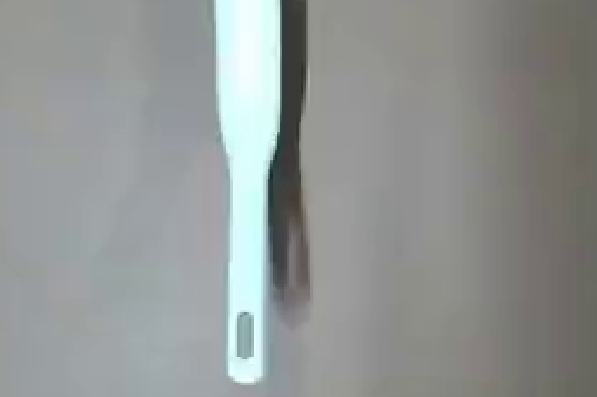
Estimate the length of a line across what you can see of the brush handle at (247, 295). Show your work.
Real size ≈ 13.2 cm
Edge pixels: (245, 384), (251, 163)
Size in the image = √((251 − 245)² + (384 − 163)²) = 221 px
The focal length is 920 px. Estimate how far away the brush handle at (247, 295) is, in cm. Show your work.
Depth = focal length × real size ÷ size in the image = 920 × 13.2 ÷ 221 = 55.0 cm
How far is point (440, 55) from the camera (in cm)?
59.4
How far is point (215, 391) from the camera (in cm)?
62.9
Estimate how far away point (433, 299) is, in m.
0.616
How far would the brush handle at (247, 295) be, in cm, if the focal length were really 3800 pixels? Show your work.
Depth = focal length × real size ÷ size in the image = 3800 × 13.2 ÷ 221 = 227.0 cm
